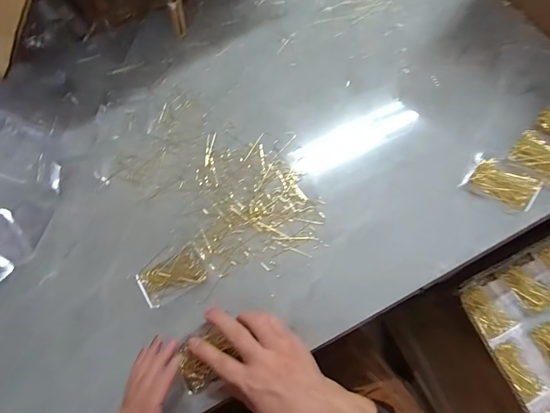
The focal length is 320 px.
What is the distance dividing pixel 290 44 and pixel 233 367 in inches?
19.07

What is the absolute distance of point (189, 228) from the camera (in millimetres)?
425

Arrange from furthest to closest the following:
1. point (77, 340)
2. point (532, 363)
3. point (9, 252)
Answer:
point (532, 363)
point (9, 252)
point (77, 340)

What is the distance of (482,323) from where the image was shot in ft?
1.633

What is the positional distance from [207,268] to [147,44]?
404 millimetres

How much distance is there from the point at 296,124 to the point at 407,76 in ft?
0.635

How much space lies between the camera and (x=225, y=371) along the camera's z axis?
0.323 metres

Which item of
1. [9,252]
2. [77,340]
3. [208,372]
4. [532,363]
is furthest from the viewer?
[532,363]

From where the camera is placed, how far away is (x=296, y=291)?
0.390 metres

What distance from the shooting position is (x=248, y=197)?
1.429ft

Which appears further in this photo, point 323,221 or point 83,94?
point 83,94

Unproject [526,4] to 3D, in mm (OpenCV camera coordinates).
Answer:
(431, -345, 552)

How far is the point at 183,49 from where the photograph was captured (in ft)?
1.765

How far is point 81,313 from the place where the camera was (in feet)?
1.289

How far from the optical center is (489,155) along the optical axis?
1.456 ft

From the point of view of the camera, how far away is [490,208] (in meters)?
0.412

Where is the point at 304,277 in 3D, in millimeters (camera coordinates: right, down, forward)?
(36, 87, 396)

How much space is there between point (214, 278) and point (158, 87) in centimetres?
31.9

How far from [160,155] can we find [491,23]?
1.896 ft

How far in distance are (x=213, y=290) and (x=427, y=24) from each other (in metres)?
0.541

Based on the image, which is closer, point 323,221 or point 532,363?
point 323,221

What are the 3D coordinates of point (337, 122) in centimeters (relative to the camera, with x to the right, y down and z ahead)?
(9.3, -12.6, 48.3)

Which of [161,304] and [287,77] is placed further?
[287,77]
